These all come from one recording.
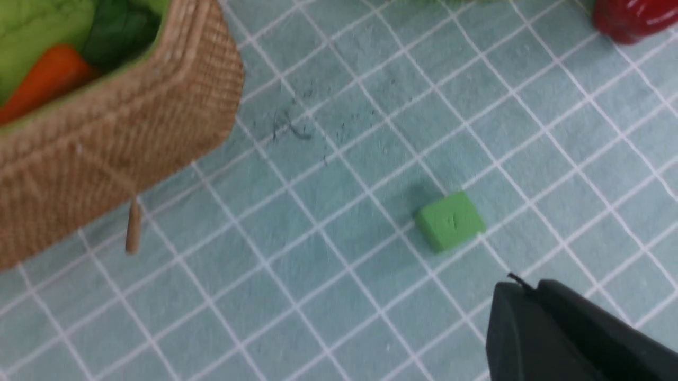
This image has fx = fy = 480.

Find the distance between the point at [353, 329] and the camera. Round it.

35 centimeters

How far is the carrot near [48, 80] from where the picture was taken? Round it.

33 centimeters

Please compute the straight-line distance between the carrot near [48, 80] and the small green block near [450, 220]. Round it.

30 centimeters

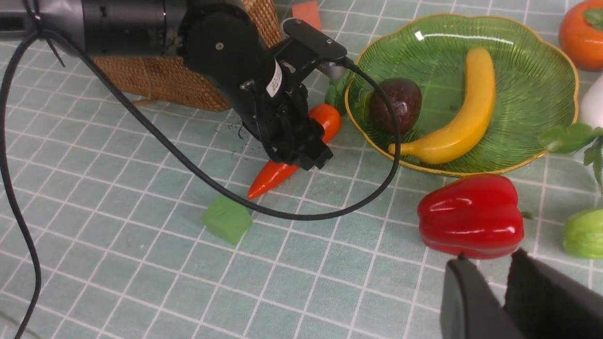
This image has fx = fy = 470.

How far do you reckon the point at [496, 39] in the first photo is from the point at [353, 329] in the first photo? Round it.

27 centimeters

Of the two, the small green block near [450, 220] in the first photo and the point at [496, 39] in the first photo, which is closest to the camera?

the small green block near [450, 220] in the first photo

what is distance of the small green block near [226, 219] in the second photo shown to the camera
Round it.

49 centimeters

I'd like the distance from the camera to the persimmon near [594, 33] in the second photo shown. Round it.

52 centimeters

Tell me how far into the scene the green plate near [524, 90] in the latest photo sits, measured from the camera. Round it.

56 centimeters

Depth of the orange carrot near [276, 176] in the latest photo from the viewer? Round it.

52 centimeters

